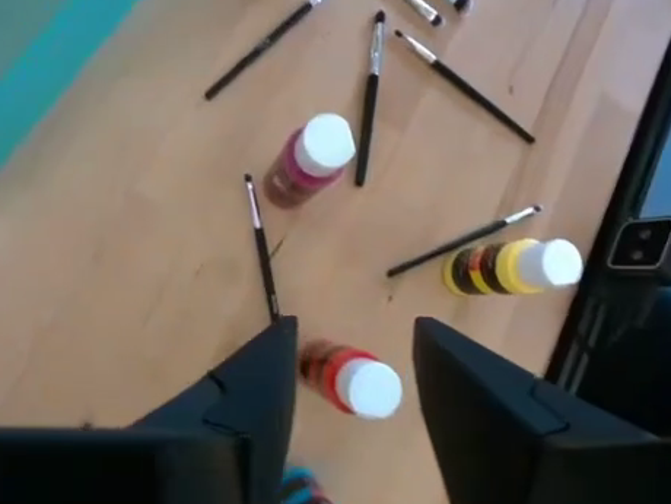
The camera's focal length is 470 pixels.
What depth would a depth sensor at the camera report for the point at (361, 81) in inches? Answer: 13.7
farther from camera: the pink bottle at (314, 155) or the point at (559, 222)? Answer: point at (559, 222)
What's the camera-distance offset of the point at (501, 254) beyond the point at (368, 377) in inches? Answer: 2.7
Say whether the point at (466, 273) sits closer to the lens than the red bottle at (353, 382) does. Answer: no
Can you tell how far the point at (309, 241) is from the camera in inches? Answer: 12.8
